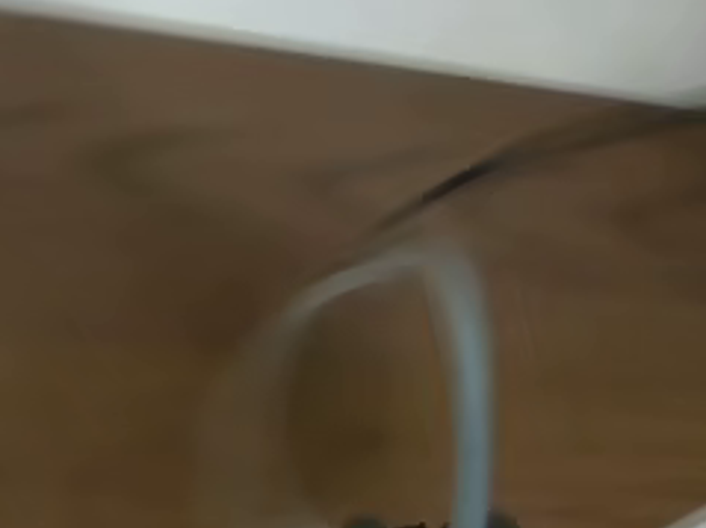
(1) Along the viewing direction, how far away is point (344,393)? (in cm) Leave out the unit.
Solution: 48.0
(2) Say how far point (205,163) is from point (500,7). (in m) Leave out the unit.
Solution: 0.204
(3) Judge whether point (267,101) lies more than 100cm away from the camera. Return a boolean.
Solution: False
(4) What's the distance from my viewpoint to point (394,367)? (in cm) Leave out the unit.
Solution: 49.4
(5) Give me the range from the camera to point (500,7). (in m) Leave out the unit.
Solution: 0.577
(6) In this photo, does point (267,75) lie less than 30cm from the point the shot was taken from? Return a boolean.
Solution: False
